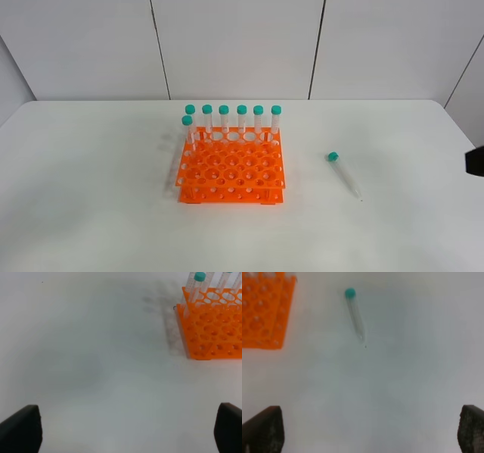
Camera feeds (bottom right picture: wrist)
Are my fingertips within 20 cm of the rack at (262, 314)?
no
